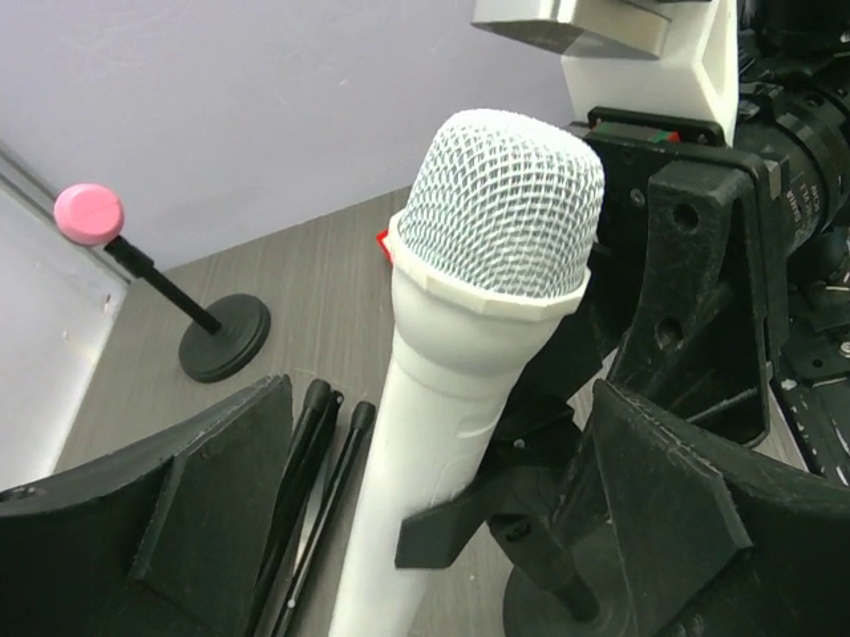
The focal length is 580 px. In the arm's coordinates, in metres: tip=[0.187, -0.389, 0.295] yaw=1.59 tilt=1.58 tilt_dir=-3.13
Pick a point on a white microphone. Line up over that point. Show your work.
White microphone: pixel (490, 232)
Spot straight below the gripper: (440, 390)
Offset right in the picture ≈ 0.029 m
Offset up in the picture ≈ 0.005 m
Picture right, in the arm's axes = (cos(yaw), sin(yaw)) = (cos(1.59), sin(1.59)) = (-0.019, 1.000)
Picture up, in the arm's axes = (-sin(yaw), cos(yaw)) = (-1.000, -0.019)
Move = offset right × picture right + offset up × picture up = 0.029 × (-0.019, 1.000) + 0.005 × (-1.000, -0.019) = (-0.006, 0.029) m
New position = tip + move = (0.187, -0.389) + (-0.006, 0.029) = (0.181, -0.360) m
Length of the move = √((-0.006)² + 0.029²) = 0.030 m
Lined up to begin with (within 0.02 m)? 0.030 ≥ 0.02, so no
